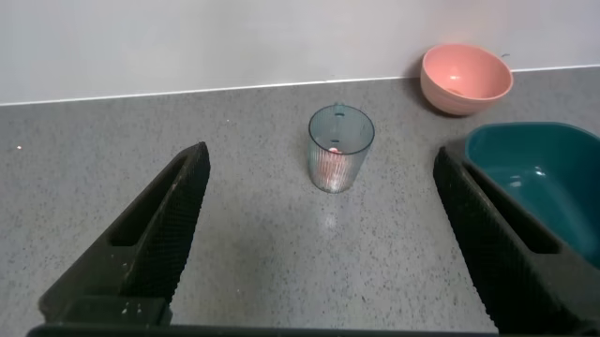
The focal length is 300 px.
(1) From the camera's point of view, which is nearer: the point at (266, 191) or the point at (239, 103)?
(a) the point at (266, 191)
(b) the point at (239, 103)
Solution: a
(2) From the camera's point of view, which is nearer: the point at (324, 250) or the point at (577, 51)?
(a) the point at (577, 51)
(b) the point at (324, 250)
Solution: b
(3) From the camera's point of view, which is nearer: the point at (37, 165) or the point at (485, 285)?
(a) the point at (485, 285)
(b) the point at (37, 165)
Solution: a
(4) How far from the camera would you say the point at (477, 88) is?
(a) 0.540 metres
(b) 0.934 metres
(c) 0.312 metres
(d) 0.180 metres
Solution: a
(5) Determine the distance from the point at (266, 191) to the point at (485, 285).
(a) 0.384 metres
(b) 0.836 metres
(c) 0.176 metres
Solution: a
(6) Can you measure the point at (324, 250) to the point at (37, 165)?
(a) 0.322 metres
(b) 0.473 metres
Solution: b
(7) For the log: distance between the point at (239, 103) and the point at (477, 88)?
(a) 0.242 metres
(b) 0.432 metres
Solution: b
